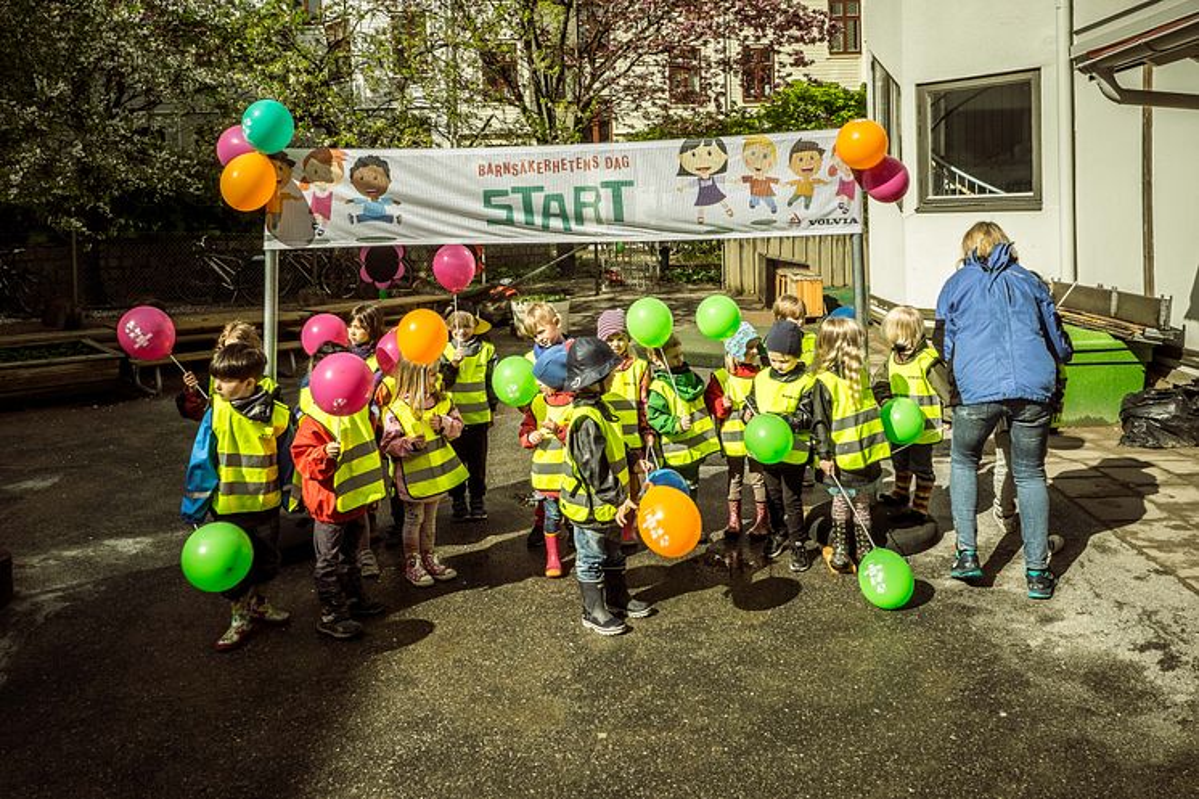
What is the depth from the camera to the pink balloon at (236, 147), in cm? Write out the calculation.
Edge pixels: (216, 152), (246, 136)
True size across the view ≈ 24.2 cm
Apparent size = √((246 - 216)² + (152 - 136)²) = 34 px
Focal length ≈ 1060 px
Depth = focal length × true size / apparent size = 1060 × 24.2 / 34 = 754.5 cm
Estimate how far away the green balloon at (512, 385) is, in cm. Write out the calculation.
Edge pixels: (515, 355), (515, 408)
True size across the view ≈ 30.2 cm
Apparent size = 408 - 355 = 53 px
Depth = focal length × true size / apparent size = 1060 × 30.2 / 53 = 604.0 cm
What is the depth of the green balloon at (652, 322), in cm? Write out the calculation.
Edge pixels: (649, 296), (649, 349)
True size across the view ≈ 29.7 cm
Apparent size = 349 - 296 = 53 px
Depth = focal length × true size / apparent size = 1060 × 29.7 / 53 = 594.0 cm
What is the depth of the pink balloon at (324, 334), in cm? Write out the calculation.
Edge pixels: (300, 339), (347, 326)
True size across the view ≈ 30.3 cm
Apparent size = √((347 - 300)² + (339 - 326)²) = 49 px
Depth = focal length × true size / apparent size = 1060 × 30.3 / 49 = 655.5 cm
